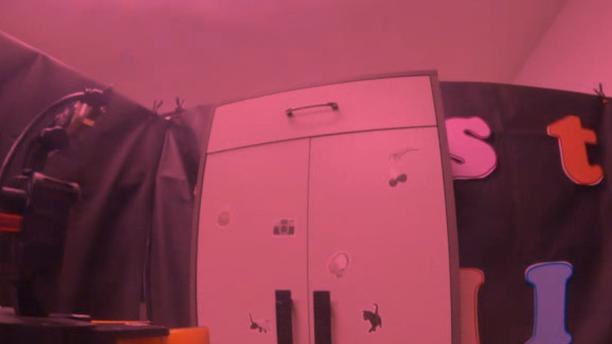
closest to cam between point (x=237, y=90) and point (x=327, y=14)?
Point (x=327, y=14)
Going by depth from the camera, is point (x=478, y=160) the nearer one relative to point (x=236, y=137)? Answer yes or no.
No
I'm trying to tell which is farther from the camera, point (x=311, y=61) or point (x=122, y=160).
Point (x=311, y=61)
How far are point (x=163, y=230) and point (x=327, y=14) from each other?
1.973 metres
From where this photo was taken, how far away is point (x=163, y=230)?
1.065 metres
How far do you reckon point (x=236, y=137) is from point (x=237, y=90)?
2.414 metres
